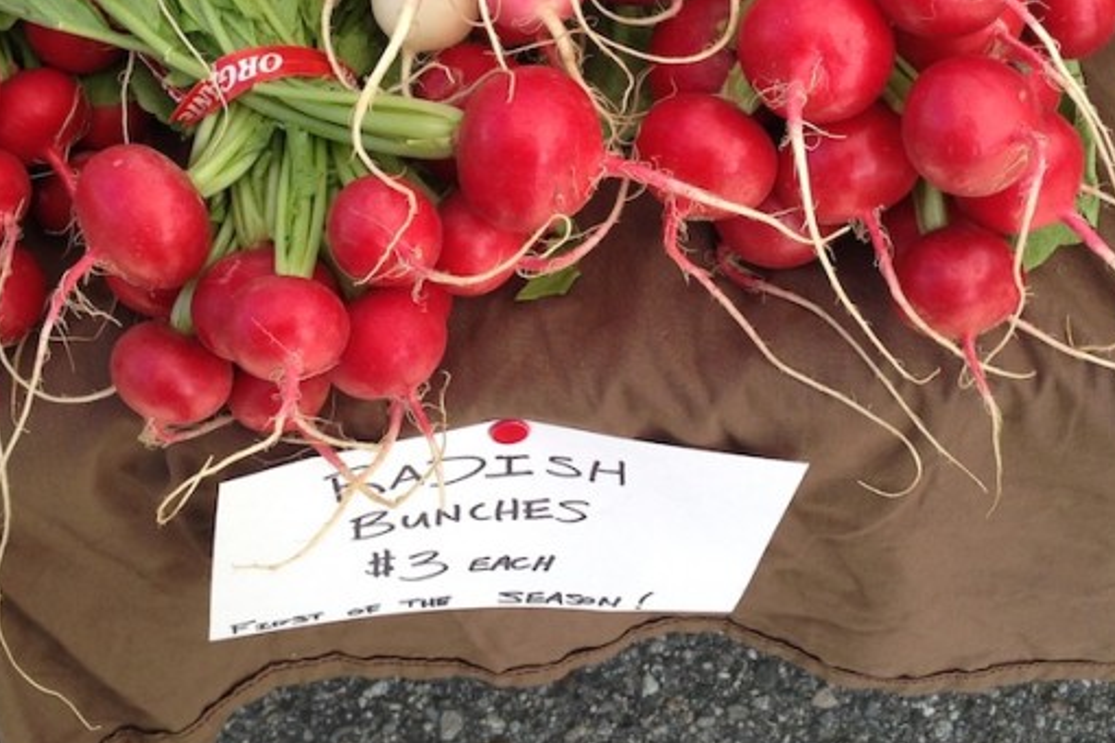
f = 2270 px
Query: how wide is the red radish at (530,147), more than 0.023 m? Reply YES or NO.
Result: YES
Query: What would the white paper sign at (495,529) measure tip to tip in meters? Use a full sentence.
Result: The actual length of the white paper sign at (495,529) is close to 0.132 m.
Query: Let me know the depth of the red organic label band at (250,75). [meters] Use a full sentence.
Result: The red organic label band at (250,75) has a depth from the camera of 0.481 m.
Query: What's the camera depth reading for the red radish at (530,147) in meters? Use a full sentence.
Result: Seen from the camera, the red radish at (530,147) lies at a depth of 0.452 m.
